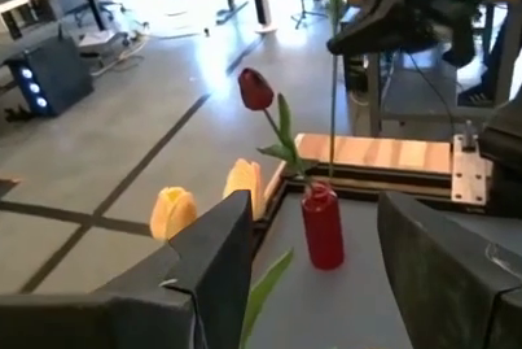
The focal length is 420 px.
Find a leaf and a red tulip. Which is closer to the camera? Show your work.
Leaf: pixel (267, 282), depth ≈ 32.8 cm
Red tulip: pixel (255, 90), depth ≈ 43.0 cm
Compare the depths: 32.8 < 43.0
Closer to the camera: leaf
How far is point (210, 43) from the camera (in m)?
4.023
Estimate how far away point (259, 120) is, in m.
2.702
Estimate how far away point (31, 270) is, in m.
1.877
